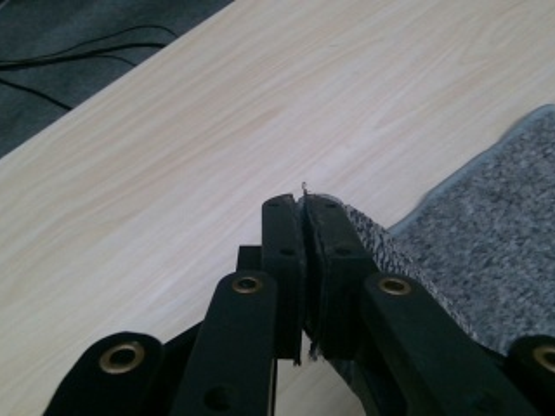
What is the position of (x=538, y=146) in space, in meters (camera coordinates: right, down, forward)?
(0.146, -0.035, 0.214)

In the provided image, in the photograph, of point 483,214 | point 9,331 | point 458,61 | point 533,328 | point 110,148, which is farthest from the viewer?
point 110,148

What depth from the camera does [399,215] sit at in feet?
0.711

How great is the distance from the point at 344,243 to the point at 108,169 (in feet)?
0.746

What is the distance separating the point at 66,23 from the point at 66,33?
59 millimetres

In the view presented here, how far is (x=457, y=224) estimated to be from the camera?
208mm

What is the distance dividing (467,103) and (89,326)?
269mm

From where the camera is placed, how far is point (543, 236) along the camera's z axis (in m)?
0.196

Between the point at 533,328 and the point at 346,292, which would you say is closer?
the point at 346,292

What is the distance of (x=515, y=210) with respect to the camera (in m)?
0.203

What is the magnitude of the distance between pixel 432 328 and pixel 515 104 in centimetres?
22.4

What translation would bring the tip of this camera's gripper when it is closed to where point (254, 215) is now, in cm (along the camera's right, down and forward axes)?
(-2.1, -0.3, 11.8)

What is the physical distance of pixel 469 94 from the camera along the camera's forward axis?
0.240m

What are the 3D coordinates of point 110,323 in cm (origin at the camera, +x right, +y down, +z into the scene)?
(-9.9, 6.8, 22.0)

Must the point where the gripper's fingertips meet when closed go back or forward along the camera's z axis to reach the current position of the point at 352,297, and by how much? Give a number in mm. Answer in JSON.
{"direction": "back", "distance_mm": 34}

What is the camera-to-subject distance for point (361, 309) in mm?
75

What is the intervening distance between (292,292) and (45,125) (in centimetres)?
138.2

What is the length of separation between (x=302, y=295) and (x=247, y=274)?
0.014 m

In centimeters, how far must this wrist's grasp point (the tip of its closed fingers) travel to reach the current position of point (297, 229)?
2.2

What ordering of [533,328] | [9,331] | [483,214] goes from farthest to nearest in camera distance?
[9,331]
[483,214]
[533,328]

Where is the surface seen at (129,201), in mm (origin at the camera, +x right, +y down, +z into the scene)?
(-100, -4, 250)

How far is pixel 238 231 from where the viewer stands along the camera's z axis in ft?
0.751

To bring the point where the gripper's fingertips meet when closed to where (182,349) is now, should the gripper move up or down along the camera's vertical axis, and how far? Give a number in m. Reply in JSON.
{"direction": "down", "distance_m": 0.017}

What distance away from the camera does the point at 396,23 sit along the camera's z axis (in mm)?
273

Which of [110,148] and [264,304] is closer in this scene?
[264,304]

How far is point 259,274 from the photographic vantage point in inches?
2.96

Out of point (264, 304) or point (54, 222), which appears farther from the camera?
point (54, 222)
